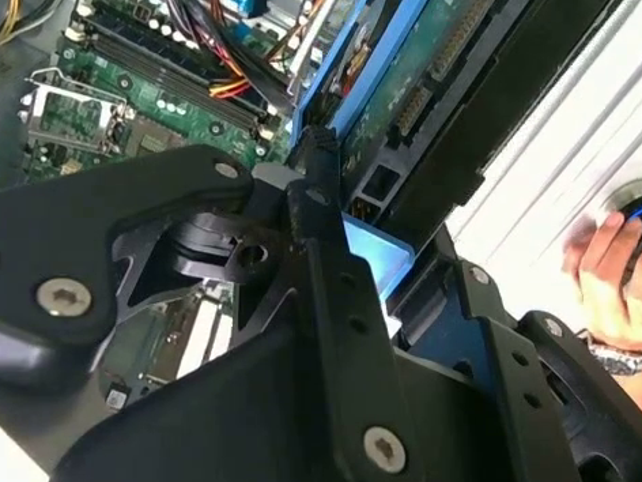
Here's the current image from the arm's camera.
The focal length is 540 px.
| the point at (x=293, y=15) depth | 0.382 metres |
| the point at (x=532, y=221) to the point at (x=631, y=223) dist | 0.079 metres |
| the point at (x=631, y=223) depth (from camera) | 0.431 metres |
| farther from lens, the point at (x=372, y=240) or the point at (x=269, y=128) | the point at (x=269, y=128) |
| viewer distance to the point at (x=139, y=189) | 0.091 metres |
